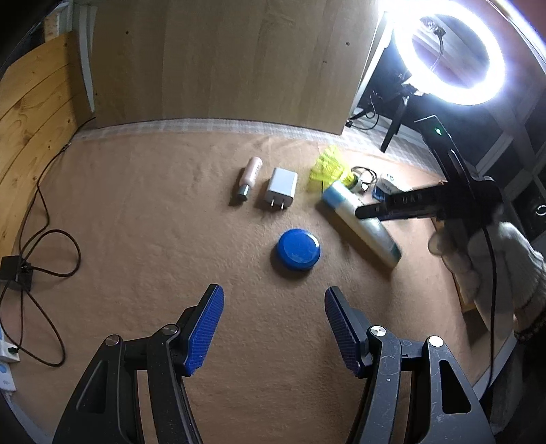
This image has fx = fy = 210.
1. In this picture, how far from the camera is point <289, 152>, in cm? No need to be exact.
34 cm
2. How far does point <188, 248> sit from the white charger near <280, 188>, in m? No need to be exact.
0.13 m
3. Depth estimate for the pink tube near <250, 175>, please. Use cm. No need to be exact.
27 cm
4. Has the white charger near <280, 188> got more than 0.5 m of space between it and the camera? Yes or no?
no
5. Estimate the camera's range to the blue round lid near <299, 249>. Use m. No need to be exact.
0.23 m
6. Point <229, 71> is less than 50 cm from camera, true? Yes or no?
yes
